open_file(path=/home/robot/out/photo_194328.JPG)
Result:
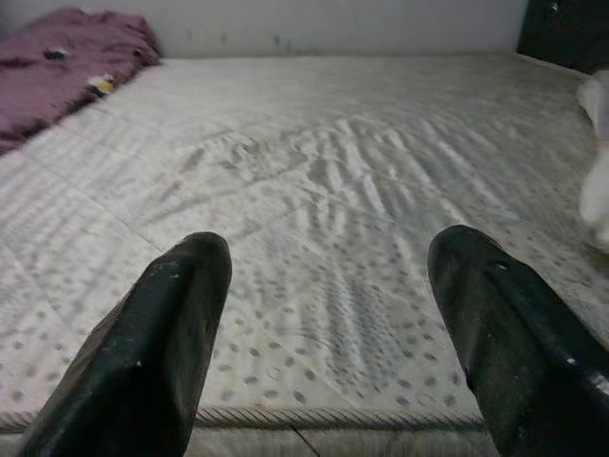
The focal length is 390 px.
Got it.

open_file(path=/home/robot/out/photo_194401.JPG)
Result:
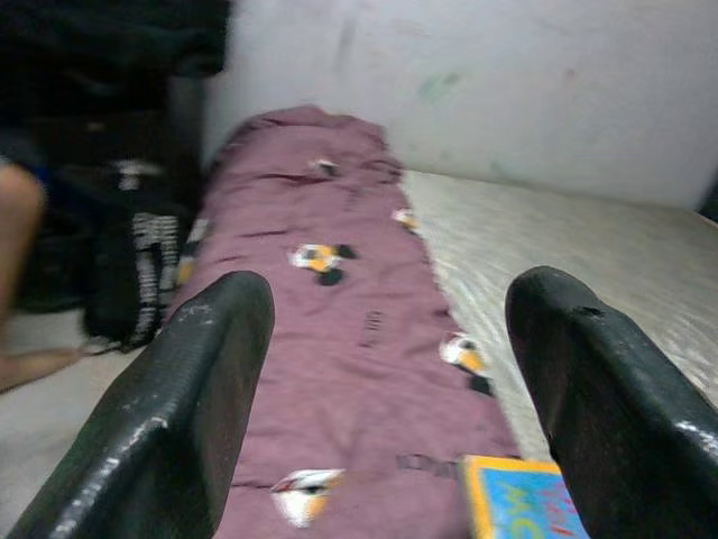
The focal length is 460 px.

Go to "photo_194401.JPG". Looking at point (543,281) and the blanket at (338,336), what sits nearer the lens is point (543,281).
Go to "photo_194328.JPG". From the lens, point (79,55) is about 1073 millimeters away.
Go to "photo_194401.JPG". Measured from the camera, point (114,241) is 1082 millimeters away.
